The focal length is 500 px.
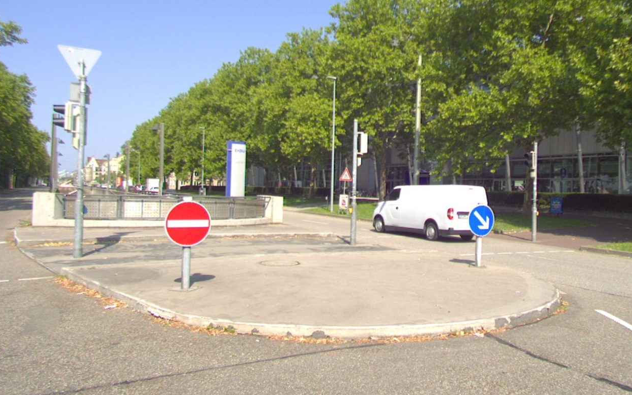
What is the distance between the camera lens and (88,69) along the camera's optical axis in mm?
11420

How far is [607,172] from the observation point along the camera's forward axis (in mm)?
49367

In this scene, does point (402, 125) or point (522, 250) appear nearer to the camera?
point (522, 250)

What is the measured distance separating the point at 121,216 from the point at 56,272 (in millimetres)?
6980

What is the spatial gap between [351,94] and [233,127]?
2599 cm

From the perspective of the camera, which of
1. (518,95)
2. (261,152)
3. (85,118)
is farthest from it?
(261,152)

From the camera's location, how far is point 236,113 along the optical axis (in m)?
57.1

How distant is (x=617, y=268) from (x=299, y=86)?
35.9 meters

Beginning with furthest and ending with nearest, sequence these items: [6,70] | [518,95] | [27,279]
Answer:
[6,70], [518,95], [27,279]

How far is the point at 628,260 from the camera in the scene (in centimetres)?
1325

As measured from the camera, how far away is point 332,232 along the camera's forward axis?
20.5 m

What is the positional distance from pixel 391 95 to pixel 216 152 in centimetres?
2878

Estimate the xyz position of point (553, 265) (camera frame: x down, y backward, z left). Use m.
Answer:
(1.61, -11.85, -5.81)

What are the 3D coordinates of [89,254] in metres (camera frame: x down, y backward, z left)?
(1.26, -12.32, 5.17)

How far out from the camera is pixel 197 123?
73.2 meters

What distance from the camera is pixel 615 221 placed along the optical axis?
88.9 ft

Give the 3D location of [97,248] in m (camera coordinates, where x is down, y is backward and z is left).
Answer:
(1.23, -13.42, 5.43)

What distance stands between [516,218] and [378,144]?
58.2 feet

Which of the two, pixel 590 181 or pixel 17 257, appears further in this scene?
pixel 590 181

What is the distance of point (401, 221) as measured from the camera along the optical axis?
18437mm

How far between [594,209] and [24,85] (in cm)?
5961

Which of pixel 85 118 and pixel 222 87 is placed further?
pixel 222 87

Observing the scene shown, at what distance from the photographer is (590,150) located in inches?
1741
